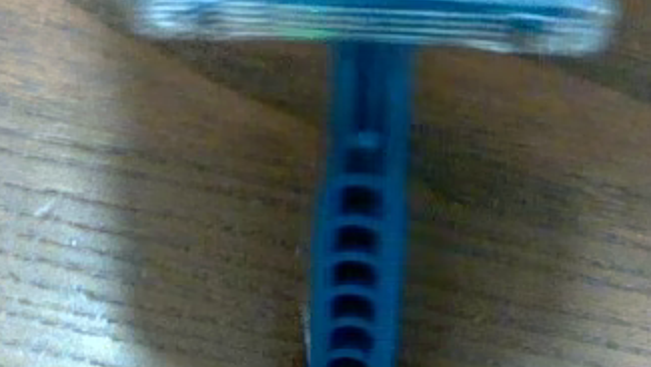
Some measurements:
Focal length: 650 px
Query: If I'm looking through this camera, how far away is the blue razor @ <357, 179> (millimetres)?
Result: 82 mm
Query: What is the true 3D distance from the spot at <535, 39> to the blue razor @ <357, 179> (millimetres)?
Result: 28 mm
Query: How far is the spot at <117, 241> from the spot at <523, 301> (millimetres)?
Result: 57 mm
Query: Does the spot at <549, 87> fall at a range of less than 50 mm from the camera? Answer yes or no.
Result: no
